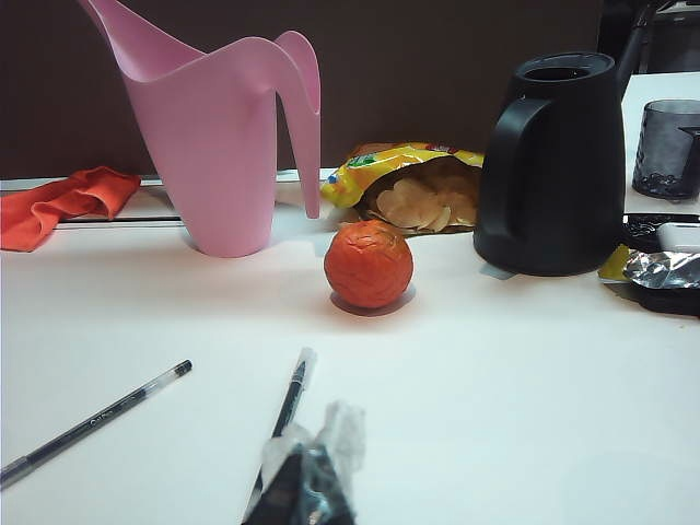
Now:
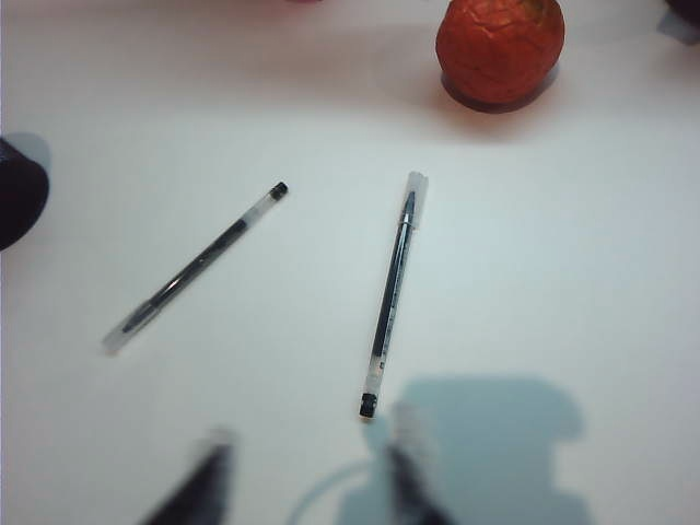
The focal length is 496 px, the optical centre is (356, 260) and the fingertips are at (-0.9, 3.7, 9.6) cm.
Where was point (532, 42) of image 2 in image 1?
[388, 256]
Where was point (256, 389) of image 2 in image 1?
out of view
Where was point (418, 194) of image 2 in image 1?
[308, 363]
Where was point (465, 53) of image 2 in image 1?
[344, 264]
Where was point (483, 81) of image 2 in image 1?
[358, 284]
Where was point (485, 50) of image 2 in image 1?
[357, 261]
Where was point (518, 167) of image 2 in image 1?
[388, 346]
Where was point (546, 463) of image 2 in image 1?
out of view
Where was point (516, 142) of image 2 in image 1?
[385, 333]
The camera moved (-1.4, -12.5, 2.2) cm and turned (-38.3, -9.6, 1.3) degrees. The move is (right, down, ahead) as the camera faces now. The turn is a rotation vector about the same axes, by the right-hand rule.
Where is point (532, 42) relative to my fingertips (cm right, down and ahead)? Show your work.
In image 1: (388, 256)
Lens distortion: small
With the camera's turn undone = (388, 256) rotated by (38.3, 9.6, -1.3) degrees = (494, -148)
Disparity in y = -148 − 42 = -190 px
Pixels from centre = -148 − 260 = -408 px
Depth = (focal length × move down − pixels from centre × move ahead) / disparity = (496 × (-12.5) − (-408) × 2.2) / (-190) = (-6200 − (-897.6)) / (-190) = -5302.4 / (-190) = 27.9 cm
Right of the camera = (x − centre x) × depth / focal length = (532 − 356) × 27.9 / 496 = 9.9 cm
Down from the camera = (y − centre y) × depth / focal length = (42 − 260) × 27.9 / 496 = -12.3 cm
Offset = (right, down, depth) − fingertips = (9.9, -12.3, 27.9) − (-0.9, 3.7, 9.6) = (10.8, -16.0, 18.3) cm
Between the fingers? no
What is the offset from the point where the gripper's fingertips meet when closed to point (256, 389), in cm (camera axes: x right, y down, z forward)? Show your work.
In image 1: out of view, so can't triangulate
Estimated depth ≈ 28.0 cm
Right of the camera = (x − centre x) × depth / focal length = (256 − 356) × 28.0 / 496 = -5.6 cm
Down from the camera = (y − centre y) × depth / focal length = (389 − 260) × 28.0 / 496 = 7.3 cm
Offset = (right, down, depth) − fingertips = (-5.6, 7.3, 28.0) − (-0.9, 3.7, 9.6) = (-4.7, 3.6, 18.4) cm
Between the fingers? no
